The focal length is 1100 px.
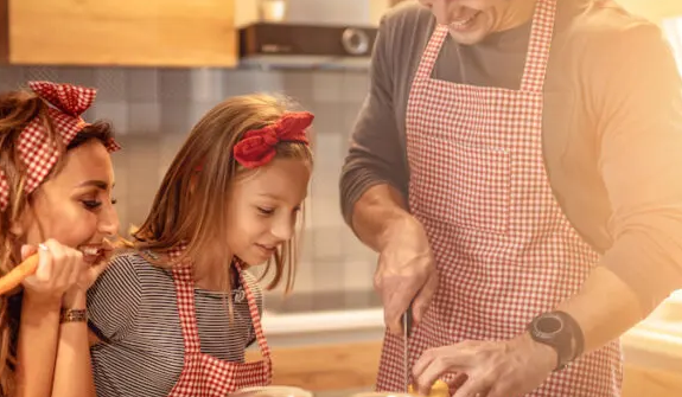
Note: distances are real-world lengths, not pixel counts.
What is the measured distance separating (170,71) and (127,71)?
0.14 meters

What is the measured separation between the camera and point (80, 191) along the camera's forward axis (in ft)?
5.19

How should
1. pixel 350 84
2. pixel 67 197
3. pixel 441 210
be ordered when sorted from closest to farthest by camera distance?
pixel 67 197, pixel 441 210, pixel 350 84

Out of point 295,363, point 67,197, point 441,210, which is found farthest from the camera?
point 295,363

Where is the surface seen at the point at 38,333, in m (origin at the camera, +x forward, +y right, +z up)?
(1.48, -0.41, -0.18)

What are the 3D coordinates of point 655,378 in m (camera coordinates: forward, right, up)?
(2.53, 0.71, -0.41)

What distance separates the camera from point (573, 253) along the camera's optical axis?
176 centimetres

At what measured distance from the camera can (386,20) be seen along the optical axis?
6.52 ft

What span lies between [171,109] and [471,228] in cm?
190

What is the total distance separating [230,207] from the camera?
1.74 metres

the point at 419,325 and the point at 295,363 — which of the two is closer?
the point at 419,325

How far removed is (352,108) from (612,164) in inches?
88.2

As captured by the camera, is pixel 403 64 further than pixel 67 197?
Yes

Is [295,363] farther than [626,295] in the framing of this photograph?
Yes

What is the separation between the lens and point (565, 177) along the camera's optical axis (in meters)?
1.75

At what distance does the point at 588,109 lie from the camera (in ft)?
5.63

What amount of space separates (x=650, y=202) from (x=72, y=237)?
2.74 ft

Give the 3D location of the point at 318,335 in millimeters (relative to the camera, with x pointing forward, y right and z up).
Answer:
(3283, -68, -410)

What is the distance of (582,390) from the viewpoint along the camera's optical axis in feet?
5.82

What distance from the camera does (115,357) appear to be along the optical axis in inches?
66.9

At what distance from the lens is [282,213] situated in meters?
1.73

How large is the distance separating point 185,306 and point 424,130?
505mm

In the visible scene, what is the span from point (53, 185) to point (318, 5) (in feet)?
6.80
